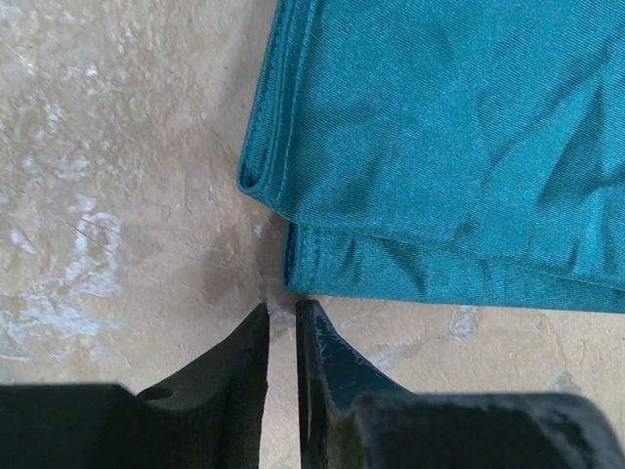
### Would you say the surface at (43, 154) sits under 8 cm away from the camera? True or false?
false

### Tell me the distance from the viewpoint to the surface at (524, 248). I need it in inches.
6 in

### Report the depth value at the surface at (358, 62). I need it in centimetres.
12 cm

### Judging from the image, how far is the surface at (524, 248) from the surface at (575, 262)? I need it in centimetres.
2 cm

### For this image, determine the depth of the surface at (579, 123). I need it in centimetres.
14 cm

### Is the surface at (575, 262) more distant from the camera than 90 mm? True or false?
true

